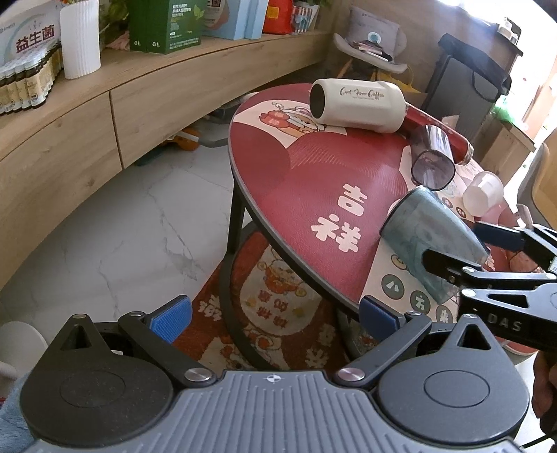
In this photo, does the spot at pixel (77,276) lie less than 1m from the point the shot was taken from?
Yes
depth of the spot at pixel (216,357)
Approximately 0.527m
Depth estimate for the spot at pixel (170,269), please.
Approximately 0.657m
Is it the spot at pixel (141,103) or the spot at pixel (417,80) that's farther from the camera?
The spot at pixel (417,80)
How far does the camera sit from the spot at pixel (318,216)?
Approximately 0.237m
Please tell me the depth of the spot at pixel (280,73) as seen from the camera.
Approximately 1.092m
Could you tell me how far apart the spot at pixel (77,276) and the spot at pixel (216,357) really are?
Approximately 0.458m
